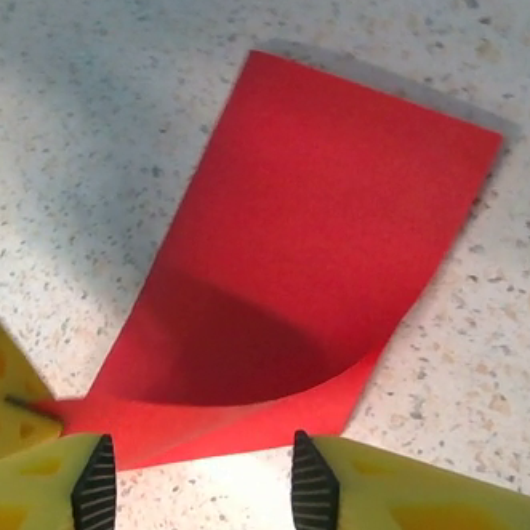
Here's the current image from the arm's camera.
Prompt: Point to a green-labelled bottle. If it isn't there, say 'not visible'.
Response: not visible

